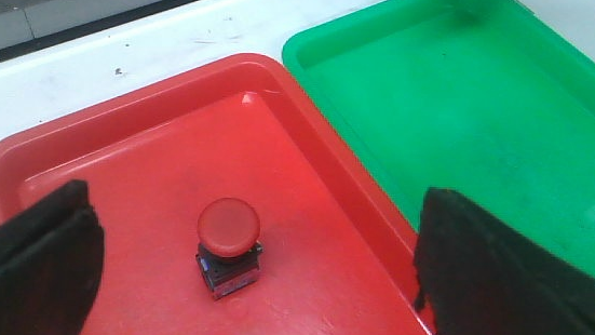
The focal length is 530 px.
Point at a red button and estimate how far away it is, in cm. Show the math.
Location: (228, 224)
Edge pixels: (198, 228), (259, 228)
Span in pixels = 259 - 198 = 61 px
Real span ≈ 3.7 cm
Depth = focal length · real span / span in pixels = 530 · 3.7 / 61 = 32.1 cm
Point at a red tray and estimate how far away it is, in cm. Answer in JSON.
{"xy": [228, 129], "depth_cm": 46.0}
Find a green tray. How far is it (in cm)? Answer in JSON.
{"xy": [449, 89], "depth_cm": 50.0}
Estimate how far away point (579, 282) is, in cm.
7.4
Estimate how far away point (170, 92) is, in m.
0.449
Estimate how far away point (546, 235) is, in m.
0.408
